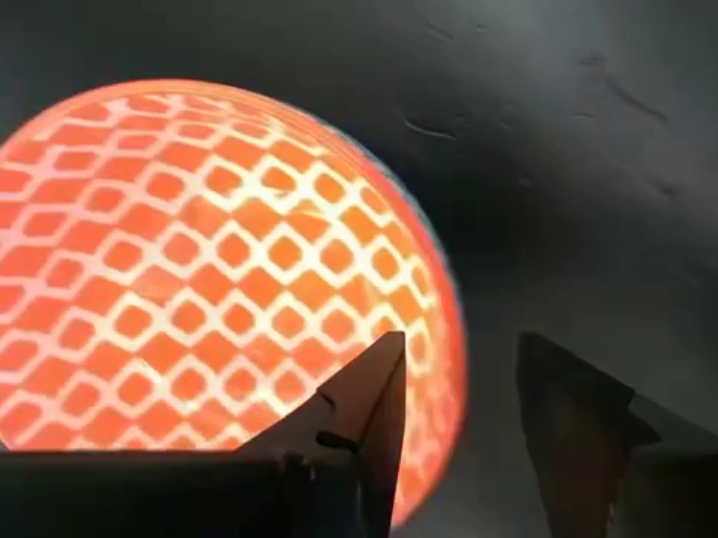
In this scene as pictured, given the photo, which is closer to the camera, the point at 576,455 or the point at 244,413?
the point at 576,455

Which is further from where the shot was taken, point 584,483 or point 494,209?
point 494,209

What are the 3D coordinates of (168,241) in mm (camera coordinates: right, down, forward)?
(-54, -8, 144)

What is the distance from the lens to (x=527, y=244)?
13.0 centimetres

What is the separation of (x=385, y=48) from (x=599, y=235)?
75 millimetres

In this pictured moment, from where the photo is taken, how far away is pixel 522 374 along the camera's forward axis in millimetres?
96

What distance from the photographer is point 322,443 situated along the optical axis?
6.1 centimetres

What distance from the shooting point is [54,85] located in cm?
15.0

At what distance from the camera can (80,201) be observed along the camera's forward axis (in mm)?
135

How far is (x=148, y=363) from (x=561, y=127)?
0.437 ft

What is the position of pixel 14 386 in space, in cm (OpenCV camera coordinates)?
(-8.9, 3.1, 13.4)

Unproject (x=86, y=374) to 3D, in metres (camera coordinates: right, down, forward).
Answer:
(-0.076, 0.030, 0.143)

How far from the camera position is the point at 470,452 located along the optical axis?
149 mm

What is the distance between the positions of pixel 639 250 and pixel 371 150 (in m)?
0.078

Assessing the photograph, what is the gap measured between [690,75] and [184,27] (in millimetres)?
133

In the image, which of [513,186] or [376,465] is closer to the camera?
[376,465]

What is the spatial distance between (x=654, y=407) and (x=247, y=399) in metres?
0.112

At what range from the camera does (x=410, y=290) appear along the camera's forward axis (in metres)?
0.129

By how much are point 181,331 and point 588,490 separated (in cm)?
11.9

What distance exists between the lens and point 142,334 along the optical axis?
5.81 inches

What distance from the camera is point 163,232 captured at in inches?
5.65
